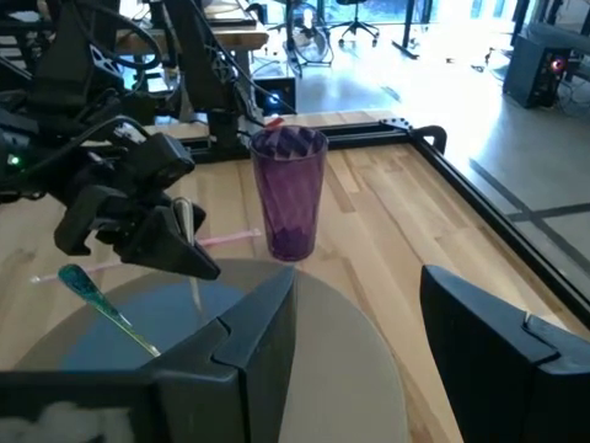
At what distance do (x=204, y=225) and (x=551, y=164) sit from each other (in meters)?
2.55

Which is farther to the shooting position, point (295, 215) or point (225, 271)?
point (225, 271)

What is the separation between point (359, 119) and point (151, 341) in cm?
62.2

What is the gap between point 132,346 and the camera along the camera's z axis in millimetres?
424

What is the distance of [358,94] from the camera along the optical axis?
3.36m

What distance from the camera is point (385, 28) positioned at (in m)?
4.69

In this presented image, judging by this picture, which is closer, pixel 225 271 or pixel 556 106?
pixel 225 271

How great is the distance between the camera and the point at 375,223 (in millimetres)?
590

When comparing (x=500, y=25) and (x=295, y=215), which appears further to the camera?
(x=500, y=25)

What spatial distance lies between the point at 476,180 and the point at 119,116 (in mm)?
2240

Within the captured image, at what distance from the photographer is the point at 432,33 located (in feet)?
15.36

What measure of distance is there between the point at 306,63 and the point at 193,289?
3.90m

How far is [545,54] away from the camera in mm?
2885

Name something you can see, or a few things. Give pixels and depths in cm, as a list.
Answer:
- purple cup (289, 191): 45.5 cm
- teal handle (94, 289): 38.3 cm
- thin pink stick (228, 239): 56.9 cm

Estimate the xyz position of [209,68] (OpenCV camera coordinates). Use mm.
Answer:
(-129, -234, 620)

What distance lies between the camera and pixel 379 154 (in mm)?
759

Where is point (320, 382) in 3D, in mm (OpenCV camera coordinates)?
(25, 155, 388)

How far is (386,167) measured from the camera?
28.33 inches
